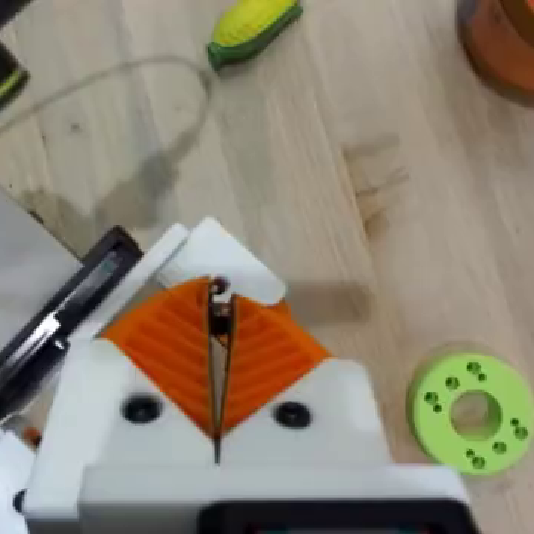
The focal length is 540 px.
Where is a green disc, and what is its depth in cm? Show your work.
Pixel: (484, 450)
Edge pixels: (473, 352), (473, 473)
Span in pixels = 473 - 352 = 121 px
Real span ≈ 8.9 cm
Distance = focal length × real span / span in pixels = 540 × 8.9 / 121 = 39.7 cm
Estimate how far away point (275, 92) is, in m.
0.434
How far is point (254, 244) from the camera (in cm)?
42.9
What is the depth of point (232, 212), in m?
0.430
